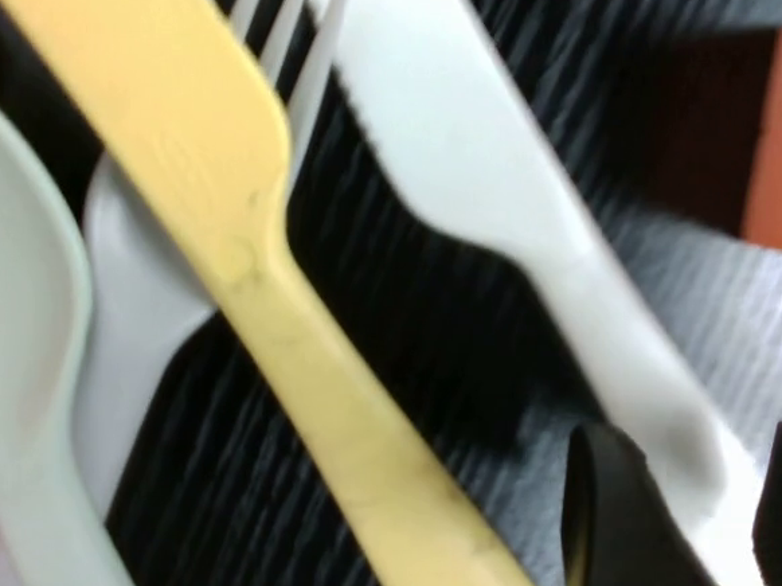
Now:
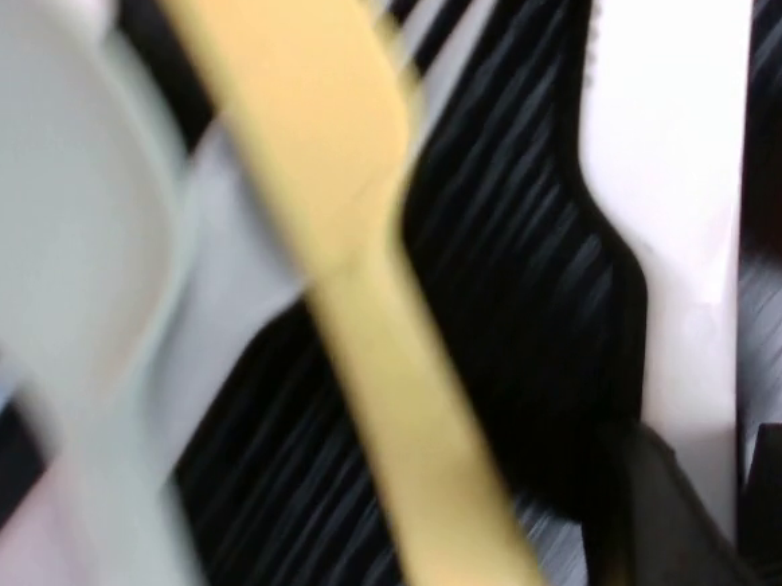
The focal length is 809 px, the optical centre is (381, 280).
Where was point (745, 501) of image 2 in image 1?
on the gripper
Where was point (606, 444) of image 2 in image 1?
on the gripper
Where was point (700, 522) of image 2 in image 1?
on the gripper
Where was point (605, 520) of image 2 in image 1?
on the gripper
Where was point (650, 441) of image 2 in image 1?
on the gripper
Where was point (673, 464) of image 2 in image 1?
on the gripper
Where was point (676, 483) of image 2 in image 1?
on the gripper
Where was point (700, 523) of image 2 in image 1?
on the gripper
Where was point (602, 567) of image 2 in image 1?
on the gripper
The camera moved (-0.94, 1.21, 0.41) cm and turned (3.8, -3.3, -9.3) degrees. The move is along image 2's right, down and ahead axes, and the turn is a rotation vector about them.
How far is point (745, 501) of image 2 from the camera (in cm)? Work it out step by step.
In image 1: it moves with the camera, so can't triangulate
Depth by eye ≈ 11.1 cm
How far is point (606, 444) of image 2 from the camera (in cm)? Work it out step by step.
In image 1: it moves with the camera, so can't triangulate
Depth by eye ≈ 10.6 cm
